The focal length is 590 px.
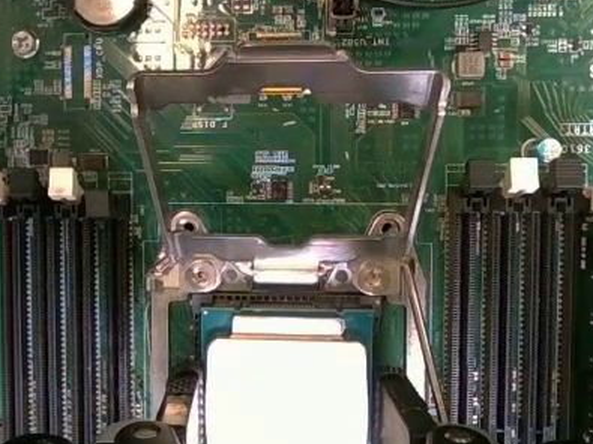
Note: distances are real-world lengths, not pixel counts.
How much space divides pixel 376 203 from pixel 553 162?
0.045 metres

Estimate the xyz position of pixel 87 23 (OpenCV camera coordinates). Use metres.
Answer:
(-0.058, -0.055, 0.157)

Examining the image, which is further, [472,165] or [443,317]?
[443,317]

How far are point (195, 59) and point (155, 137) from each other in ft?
0.081

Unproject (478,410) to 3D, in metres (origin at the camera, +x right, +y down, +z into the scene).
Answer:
(0.049, 0.051, 0.168)

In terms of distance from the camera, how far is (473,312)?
0.166 meters

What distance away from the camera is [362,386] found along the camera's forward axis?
0.156 meters

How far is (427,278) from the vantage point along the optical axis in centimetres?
16.7

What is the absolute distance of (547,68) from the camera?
0.164 m

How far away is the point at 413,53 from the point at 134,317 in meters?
0.107

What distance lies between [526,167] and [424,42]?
4.4 centimetres

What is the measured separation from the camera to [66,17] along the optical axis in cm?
16.1

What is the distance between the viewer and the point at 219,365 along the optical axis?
0.512 feet

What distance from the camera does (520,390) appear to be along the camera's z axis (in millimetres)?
167

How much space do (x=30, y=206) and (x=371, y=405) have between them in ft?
0.347

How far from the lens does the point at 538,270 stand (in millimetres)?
164

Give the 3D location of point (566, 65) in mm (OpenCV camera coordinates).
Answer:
(72, -42, 164)

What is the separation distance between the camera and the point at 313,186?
0.165 meters

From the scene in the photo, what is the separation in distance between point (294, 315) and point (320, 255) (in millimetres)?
18
